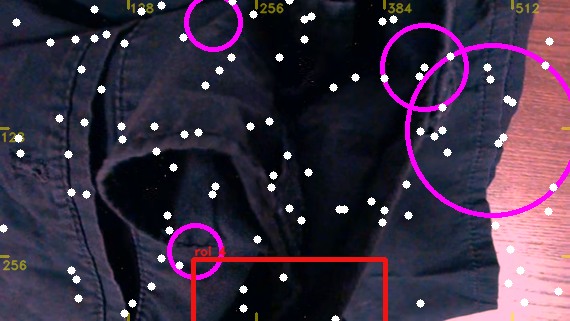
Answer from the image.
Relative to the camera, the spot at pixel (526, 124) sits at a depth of 0.175 m.
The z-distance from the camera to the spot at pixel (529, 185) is 0.186 m.
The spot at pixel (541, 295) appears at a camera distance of 0.207 m.
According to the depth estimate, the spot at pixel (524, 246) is 0.197 m from the camera.
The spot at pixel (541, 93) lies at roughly 0.171 m from the camera.
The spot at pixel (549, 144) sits 0.179 m from the camera.
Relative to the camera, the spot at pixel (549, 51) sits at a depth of 0.165 m.
